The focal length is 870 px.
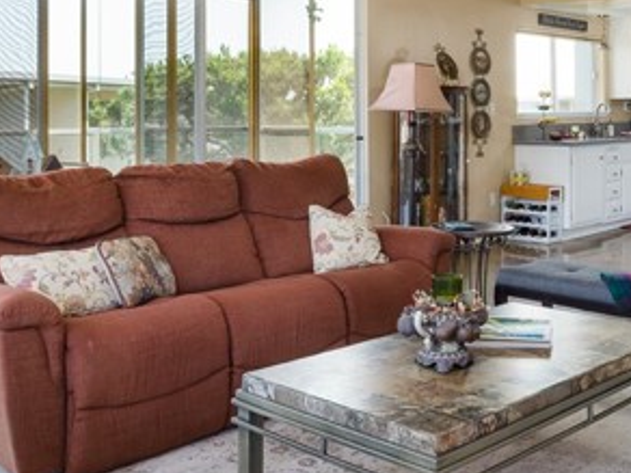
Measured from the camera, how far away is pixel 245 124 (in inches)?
234

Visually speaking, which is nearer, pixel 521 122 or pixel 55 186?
pixel 55 186

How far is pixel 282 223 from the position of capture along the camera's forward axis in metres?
4.31

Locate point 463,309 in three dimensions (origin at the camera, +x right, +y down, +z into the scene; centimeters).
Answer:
(46, 22, 267)

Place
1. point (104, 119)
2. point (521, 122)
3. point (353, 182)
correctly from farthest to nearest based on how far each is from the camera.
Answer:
point (521, 122) → point (353, 182) → point (104, 119)

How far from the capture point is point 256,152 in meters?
6.03

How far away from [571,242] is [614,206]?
1.22 m

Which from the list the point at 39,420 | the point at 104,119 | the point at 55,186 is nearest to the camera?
the point at 39,420

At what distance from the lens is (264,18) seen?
599 centimetres

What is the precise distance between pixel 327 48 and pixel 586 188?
326cm

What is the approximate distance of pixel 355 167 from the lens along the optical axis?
6604 mm

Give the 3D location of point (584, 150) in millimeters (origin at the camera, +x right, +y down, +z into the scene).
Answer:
(2585, -830, 8086)

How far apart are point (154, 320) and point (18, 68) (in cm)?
220

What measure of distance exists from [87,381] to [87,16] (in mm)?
2732

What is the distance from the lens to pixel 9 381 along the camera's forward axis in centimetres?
290

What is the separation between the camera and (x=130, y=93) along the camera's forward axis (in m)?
5.24

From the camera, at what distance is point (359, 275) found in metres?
3.95

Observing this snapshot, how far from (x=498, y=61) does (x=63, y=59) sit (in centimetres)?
419

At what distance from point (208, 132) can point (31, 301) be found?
2.87 metres

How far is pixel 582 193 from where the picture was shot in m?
8.13

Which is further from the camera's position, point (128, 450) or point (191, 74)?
point (191, 74)

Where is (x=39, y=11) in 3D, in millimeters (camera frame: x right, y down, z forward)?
(-1491, -1232, 4801)

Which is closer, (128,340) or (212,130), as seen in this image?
(128,340)
